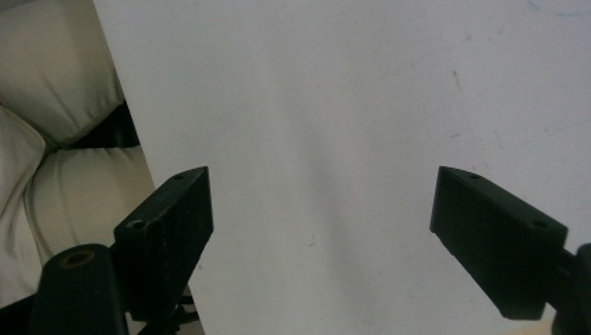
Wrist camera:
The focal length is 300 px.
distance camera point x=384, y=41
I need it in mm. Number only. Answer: 217
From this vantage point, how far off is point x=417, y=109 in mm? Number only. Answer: 215
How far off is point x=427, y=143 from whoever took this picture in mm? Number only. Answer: 214
